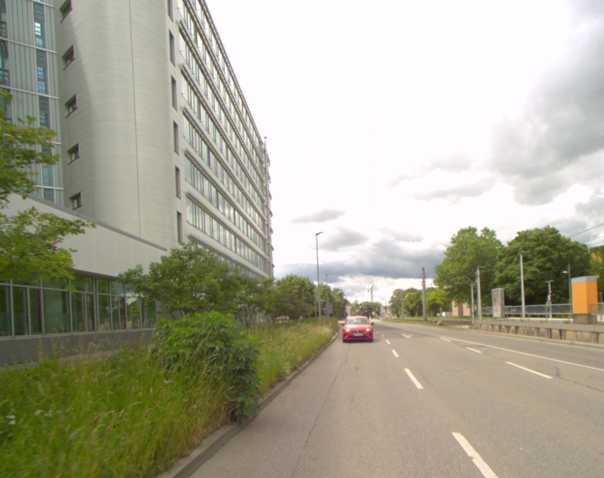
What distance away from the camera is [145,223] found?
92.1 feet

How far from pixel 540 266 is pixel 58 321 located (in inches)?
2439

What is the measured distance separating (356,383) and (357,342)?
12.6 metres

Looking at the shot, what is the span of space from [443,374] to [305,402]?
171 inches

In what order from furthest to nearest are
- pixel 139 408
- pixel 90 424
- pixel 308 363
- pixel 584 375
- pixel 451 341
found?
pixel 451 341, pixel 308 363, pixel 584 375, pixel 139 408, pixel 90 424

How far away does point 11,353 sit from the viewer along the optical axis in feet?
47.0

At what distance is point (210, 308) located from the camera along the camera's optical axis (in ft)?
40.7

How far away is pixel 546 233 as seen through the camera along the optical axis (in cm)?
5843

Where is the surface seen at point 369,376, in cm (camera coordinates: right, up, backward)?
(180, -359, -981)

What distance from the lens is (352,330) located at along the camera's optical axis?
2065 cm

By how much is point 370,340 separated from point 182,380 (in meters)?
18.7

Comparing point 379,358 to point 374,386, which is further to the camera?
point 379,358

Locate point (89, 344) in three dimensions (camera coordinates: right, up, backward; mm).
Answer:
(-9374, -4826, -18531)

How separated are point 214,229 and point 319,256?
1140cm

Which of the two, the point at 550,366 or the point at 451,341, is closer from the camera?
the point at 550,366

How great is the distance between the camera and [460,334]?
24417 mm

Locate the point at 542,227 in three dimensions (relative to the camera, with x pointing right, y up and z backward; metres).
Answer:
(39.15, 2.11, -60.73)

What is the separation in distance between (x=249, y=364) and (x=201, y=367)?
0.67 meters

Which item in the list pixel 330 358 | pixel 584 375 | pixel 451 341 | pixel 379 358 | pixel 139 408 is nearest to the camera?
pixel 139 408

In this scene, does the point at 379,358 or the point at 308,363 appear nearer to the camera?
the point at 308,363

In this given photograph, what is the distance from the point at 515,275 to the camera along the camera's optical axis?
58.2m

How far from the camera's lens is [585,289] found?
1489 cm

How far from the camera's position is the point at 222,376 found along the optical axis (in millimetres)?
5075
